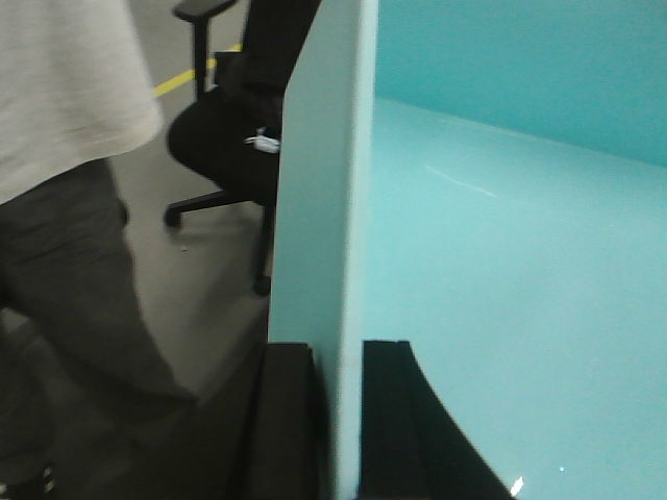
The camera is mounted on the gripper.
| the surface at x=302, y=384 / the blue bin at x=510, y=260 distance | 170 millimetres |
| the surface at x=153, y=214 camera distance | 1641 millimetres |
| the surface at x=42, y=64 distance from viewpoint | 493 millimetres |
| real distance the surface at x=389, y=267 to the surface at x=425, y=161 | 56 millimetres |
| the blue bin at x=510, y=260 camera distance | 240 millimetres |
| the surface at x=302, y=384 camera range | 97 millimetres |
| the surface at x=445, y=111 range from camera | 261 millimetres |
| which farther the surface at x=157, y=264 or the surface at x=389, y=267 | the surface at x=157, y=264 |
